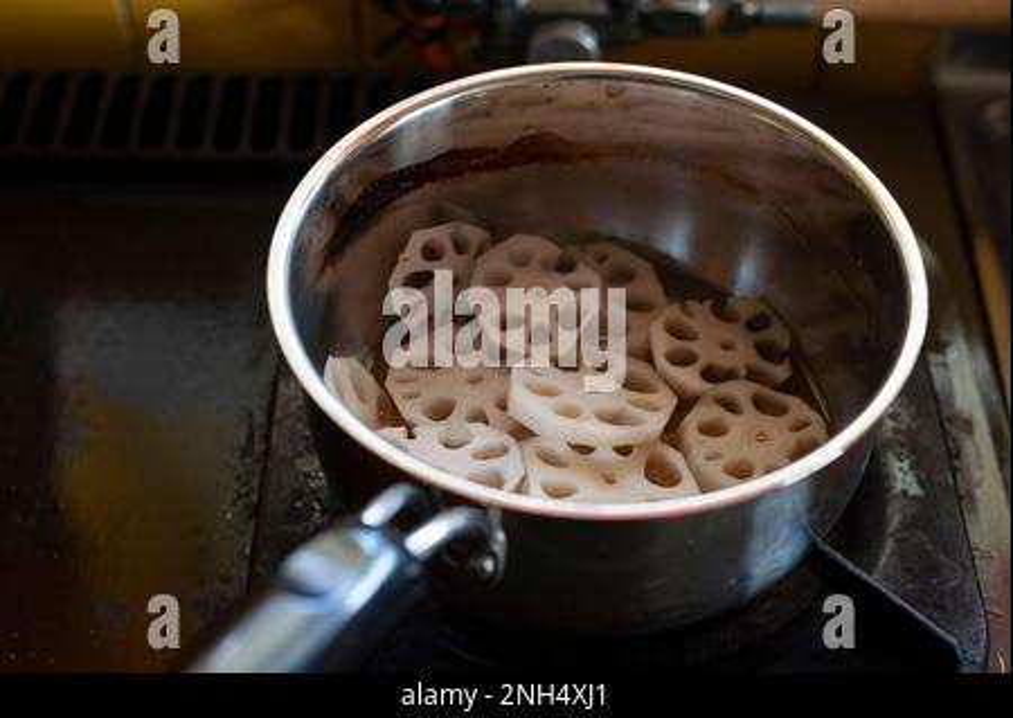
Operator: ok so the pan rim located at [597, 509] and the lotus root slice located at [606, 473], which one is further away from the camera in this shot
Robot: The lotus root slice.
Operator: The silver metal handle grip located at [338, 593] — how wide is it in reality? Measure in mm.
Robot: 29 millimetres.
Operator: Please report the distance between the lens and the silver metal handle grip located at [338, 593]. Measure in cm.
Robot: 50.9 centimetres.
